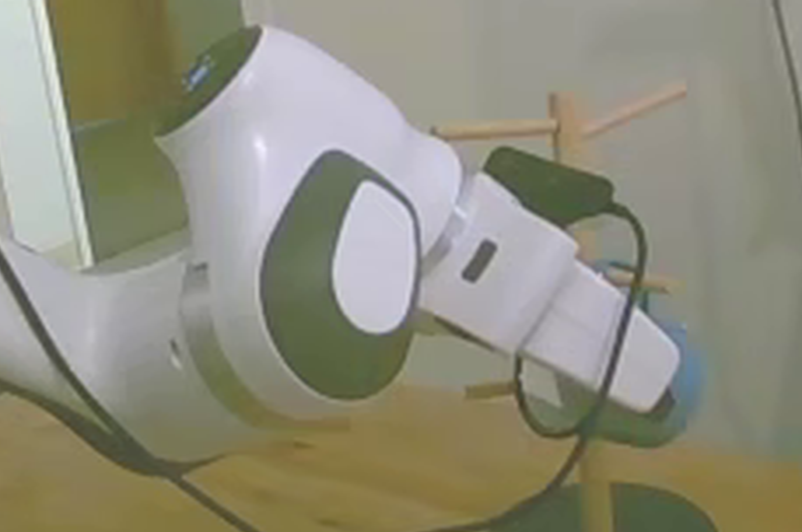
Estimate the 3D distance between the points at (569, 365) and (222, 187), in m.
0.18
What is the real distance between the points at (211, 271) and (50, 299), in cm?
9.3
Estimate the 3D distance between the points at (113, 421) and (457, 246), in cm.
18.1
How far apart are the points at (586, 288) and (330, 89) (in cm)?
15.0
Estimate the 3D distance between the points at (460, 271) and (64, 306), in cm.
18.5
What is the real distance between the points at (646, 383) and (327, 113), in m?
0.20
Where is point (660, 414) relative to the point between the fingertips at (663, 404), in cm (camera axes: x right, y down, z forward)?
-0.4, 0.4, -1.0
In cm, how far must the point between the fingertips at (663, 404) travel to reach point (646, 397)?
14.9
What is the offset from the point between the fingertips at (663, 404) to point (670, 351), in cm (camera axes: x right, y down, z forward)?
-2.8, -4.8, -13.9
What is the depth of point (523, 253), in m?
0.64
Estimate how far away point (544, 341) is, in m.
0.64
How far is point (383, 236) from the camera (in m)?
0.60
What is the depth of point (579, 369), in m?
0.63
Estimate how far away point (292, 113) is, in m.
0.60
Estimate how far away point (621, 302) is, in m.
0.64
